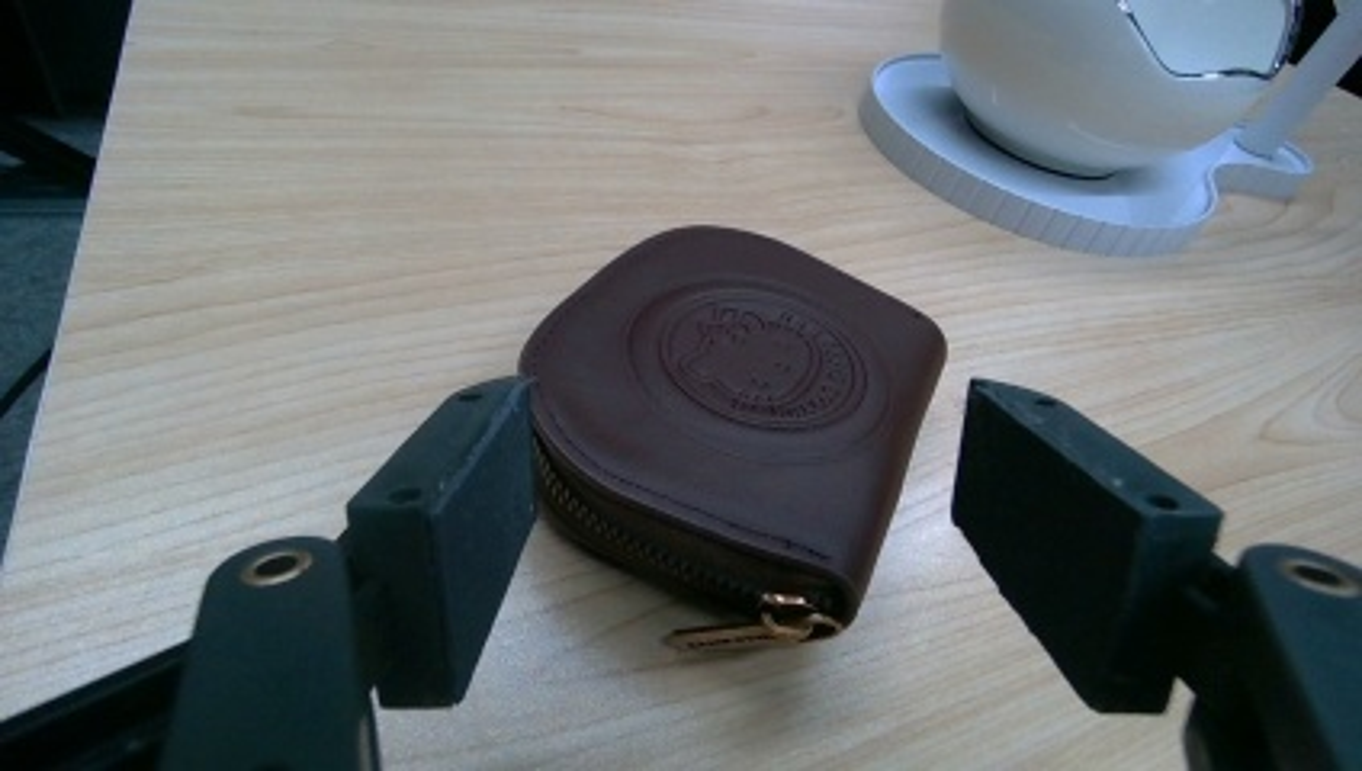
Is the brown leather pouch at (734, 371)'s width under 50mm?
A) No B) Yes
A
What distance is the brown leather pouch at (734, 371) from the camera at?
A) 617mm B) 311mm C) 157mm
C
